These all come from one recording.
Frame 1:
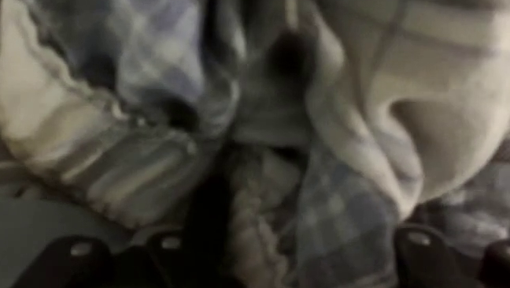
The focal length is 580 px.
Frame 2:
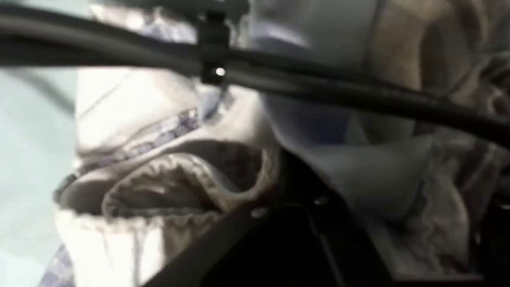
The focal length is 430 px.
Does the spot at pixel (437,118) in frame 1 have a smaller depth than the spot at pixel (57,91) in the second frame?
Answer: yes
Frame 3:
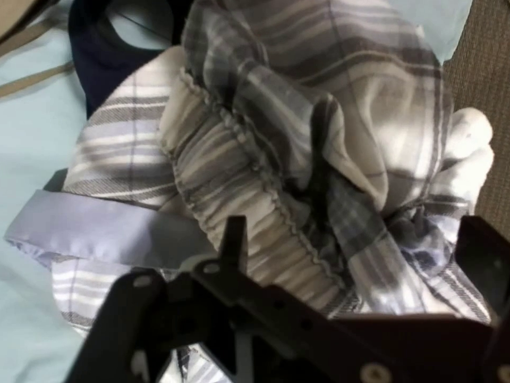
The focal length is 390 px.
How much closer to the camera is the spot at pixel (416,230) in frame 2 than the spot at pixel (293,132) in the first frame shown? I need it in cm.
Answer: 2.7cm
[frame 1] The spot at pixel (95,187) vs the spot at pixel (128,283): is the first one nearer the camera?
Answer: no
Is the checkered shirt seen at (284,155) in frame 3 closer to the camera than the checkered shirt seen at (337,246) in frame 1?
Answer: no
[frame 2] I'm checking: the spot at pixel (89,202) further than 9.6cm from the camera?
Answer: yes
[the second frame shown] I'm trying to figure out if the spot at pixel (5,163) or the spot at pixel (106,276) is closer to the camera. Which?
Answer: the spot at pixel (106,276)
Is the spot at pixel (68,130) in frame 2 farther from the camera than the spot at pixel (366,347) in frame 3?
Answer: yes
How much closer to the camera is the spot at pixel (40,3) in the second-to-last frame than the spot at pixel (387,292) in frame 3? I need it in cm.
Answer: 2.7cm
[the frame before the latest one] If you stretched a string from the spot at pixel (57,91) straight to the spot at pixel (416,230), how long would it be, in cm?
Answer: 12.5cm
